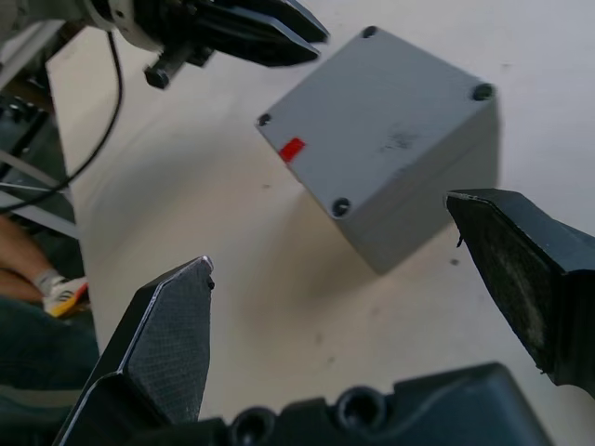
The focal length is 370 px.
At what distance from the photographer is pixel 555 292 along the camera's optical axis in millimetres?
62

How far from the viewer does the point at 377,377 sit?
0.516 feet

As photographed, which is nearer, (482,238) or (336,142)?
(482,238)

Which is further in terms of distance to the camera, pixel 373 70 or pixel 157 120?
pixel 157 120

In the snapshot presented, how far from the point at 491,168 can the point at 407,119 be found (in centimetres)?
4.8

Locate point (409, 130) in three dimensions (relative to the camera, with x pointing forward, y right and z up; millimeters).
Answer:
(135, 42, 33)

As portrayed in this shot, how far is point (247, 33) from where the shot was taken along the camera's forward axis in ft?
0.624

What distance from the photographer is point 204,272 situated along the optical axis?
4.06 inches

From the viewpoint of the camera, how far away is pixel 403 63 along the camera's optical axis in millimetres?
151

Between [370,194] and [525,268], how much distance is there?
67mm

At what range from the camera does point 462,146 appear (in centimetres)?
13.5

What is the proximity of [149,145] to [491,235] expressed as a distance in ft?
1.032

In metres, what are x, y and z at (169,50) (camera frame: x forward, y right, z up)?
(0.206, -0.073, 0.097)

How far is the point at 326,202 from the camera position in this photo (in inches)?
5.41

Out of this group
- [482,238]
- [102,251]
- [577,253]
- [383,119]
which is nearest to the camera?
[577,253]

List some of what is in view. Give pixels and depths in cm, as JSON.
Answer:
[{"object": "lid", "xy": [371, 122], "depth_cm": 14.5}]

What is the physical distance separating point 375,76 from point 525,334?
119 millimetres

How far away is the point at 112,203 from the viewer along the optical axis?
30.9cm
